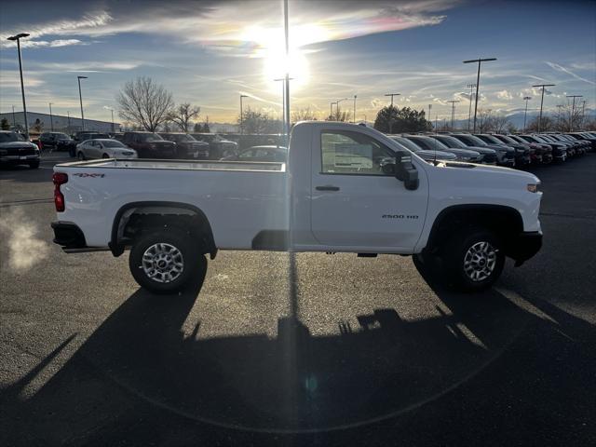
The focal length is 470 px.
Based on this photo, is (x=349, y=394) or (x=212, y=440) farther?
(x=349, y=394)

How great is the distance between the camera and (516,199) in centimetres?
535

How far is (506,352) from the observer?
4.12 metres

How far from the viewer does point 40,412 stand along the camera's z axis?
323cm

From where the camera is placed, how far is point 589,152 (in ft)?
147

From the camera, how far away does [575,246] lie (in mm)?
7859

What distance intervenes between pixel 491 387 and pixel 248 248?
2.91m

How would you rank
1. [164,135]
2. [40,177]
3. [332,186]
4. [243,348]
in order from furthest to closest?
[164,135] > [40,177] > [332,186] > [243,348]

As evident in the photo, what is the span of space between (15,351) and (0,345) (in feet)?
0.74

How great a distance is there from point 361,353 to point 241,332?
1176 millimetres

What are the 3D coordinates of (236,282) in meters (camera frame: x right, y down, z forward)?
(-0.79, 0.75, 5.98)

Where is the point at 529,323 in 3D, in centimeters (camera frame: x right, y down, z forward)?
(233, 101, 472)

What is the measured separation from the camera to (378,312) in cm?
502

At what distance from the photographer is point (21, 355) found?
4.03 m

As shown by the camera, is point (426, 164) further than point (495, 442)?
Yes

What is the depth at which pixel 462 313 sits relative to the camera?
500 centimetres

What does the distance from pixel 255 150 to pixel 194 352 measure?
15786mm

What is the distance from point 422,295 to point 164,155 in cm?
2697

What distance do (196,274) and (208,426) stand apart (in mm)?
2745

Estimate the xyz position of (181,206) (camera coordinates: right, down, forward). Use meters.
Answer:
(-1.32, -0.19, 5.28)

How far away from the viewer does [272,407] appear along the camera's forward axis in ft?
10.9

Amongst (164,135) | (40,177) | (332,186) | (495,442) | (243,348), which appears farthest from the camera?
(164,135)
